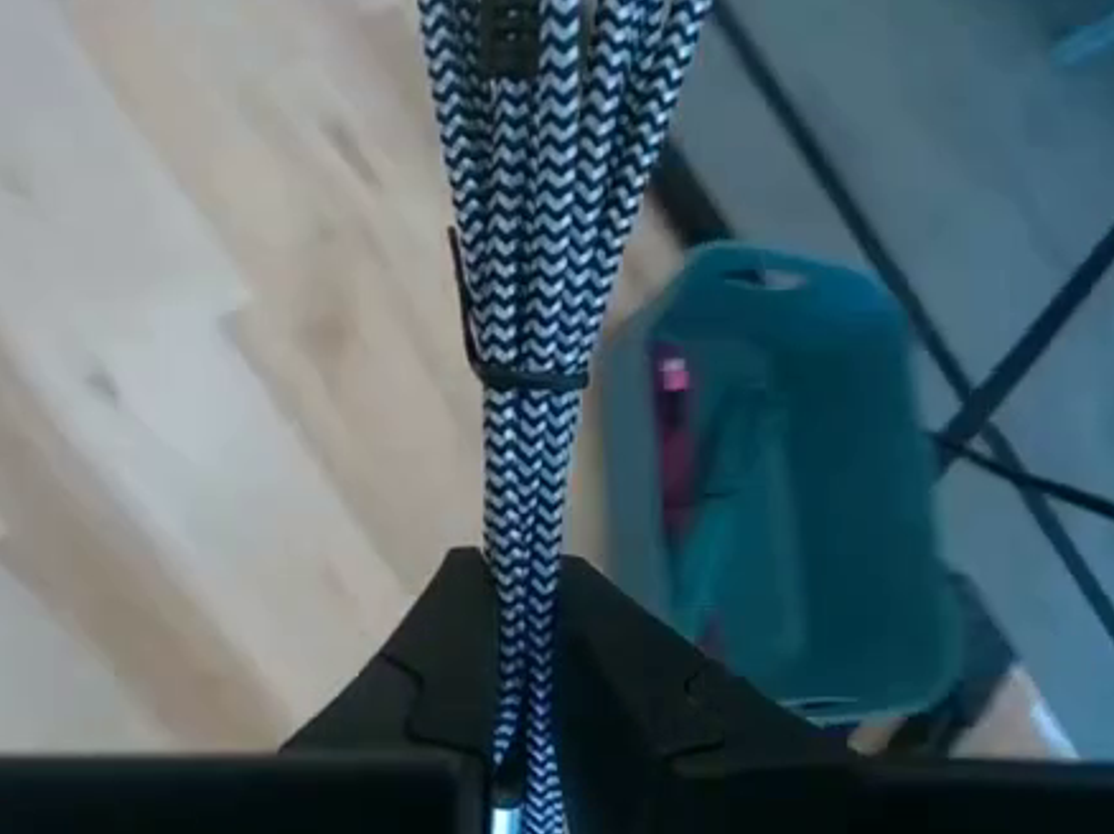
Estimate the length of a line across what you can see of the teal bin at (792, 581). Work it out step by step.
Actual size ≈ 15.6 cm
Edge pixels: (610, 512), (928, 458)
Size in the image = √((928 - 610)² + (512 - 458)²) = 323 px
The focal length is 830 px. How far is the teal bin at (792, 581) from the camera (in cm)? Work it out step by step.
Depth = focal length × actual size / size in the image = 830 × 15.6 / 323 = 40.1 cm
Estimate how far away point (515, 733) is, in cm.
9.2
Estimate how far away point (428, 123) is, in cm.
41.0
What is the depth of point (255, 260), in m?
0.36
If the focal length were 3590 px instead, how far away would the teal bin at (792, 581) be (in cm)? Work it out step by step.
Depth = focal length × actual size / size in the image = 3590 × 15.6 / 323 = 173.4 cm
